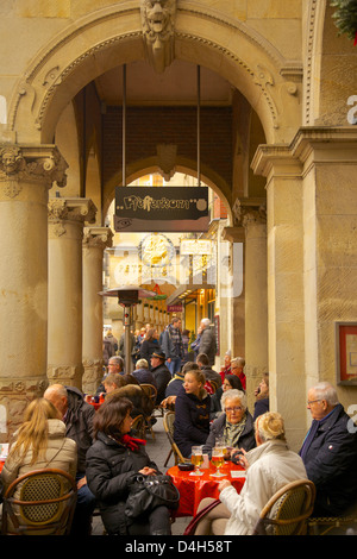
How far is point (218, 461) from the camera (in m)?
5.102
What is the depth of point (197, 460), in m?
5.168
